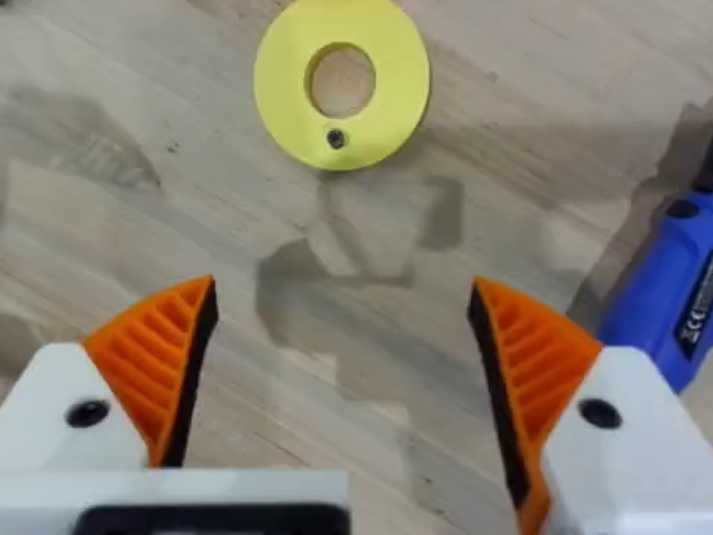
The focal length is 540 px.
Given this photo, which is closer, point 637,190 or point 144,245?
point 637,190

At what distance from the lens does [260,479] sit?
0.11 meters

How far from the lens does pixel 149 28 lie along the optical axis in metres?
0.29

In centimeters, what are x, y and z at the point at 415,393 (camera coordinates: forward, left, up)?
(31.8, -3.4, -7.3)

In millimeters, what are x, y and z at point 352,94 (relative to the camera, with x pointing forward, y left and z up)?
(284, 2, 91)

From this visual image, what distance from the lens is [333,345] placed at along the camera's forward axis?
0.32 m

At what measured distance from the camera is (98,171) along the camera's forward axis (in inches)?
12.13

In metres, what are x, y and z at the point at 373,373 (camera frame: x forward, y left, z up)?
(0.319, -0.010, -0.062)

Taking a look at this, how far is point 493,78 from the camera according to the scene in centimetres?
27.9

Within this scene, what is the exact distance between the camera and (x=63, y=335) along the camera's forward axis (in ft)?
1.10

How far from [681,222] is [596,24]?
0.342 feet

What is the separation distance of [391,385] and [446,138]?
143mm

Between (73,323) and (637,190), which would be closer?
(637,190)

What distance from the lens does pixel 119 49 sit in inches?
11.51

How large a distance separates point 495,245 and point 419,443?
12.5 cm

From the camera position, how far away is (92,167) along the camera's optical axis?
0.31m

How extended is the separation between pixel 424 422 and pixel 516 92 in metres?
0.19

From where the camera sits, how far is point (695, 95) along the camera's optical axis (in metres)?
0.27

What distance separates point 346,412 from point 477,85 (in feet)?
0.65

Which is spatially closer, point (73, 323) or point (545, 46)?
point (545, 46)

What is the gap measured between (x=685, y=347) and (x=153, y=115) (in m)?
0.29
